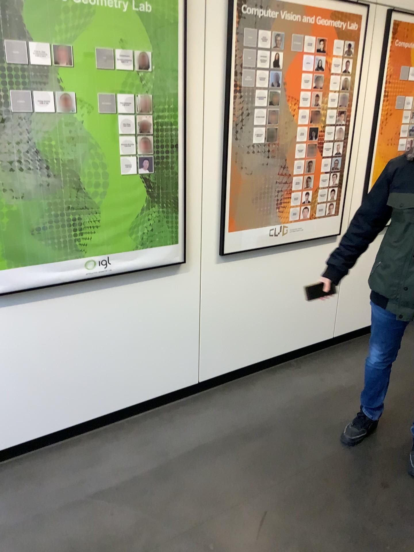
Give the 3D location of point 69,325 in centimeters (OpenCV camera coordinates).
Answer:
(-64, 26, 213)

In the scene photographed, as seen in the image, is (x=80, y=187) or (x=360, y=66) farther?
(x=360, y=66)

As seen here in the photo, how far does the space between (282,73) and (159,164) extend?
0.82m

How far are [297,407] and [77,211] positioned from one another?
1.61m

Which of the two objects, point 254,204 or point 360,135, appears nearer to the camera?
point 254,204

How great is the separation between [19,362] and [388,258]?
1686 mm

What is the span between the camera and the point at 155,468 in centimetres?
215

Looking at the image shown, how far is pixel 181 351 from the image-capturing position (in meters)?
2.54

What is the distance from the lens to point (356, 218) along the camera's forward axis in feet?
6.86

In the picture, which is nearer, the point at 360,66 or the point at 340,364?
the point at 360,66

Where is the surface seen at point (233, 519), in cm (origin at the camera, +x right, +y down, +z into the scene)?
(11, 103, 189)

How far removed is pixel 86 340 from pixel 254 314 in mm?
1035

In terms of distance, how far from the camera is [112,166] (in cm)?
200

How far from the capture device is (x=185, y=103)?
2.11 metres

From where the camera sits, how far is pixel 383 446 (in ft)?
7.60

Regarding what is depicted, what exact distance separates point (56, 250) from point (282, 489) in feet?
4.74

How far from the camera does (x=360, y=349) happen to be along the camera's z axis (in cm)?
328

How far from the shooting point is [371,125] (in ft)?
9.20

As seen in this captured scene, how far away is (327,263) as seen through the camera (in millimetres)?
2178

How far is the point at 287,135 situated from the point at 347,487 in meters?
1.76

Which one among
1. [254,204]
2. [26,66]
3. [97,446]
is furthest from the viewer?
[254,204]

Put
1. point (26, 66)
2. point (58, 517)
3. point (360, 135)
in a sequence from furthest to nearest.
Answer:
1. point (360, 135)
2. point (58, 517)
3. point (26, 66)

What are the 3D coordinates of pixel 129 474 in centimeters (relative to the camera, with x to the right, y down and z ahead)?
(-35, 94, 210)
